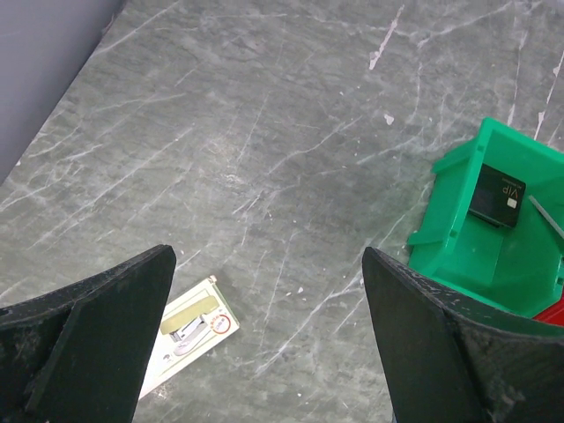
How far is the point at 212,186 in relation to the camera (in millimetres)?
363

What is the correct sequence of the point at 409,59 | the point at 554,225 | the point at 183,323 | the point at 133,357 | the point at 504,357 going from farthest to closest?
the point at 409,59 → the point at 554,225 → the point at 183,323 → the point at 133,357 → the point at 504,357

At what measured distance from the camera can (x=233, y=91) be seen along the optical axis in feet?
1.256

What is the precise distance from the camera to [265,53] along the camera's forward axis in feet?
1.298

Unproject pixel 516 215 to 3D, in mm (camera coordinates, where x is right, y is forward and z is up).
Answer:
(264, 383, -2)

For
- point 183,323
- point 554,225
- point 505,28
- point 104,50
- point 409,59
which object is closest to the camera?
point 183,323

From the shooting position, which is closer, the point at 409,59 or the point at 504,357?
the point at 504,357

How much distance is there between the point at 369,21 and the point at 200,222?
1.047 ft

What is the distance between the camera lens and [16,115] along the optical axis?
33.9cm

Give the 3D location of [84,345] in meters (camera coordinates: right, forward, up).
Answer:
(-0.049, 0.085, -0.033)

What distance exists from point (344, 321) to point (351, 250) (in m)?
0.074

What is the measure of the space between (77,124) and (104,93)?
0.142 feet

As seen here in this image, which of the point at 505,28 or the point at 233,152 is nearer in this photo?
the point at 233,152

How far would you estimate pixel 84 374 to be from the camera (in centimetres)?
8.5

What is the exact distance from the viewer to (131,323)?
113 millimetres

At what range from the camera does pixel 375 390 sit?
13.86 inches

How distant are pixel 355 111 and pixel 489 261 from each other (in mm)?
230

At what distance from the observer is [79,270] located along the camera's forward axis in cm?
33.2

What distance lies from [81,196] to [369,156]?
309mm

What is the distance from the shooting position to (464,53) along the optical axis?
0.434 metres

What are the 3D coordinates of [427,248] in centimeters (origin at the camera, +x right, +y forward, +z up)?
(14.5, 34.1, -3.4)

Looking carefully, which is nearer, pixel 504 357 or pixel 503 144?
pixel 504 357

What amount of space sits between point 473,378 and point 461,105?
428 mm
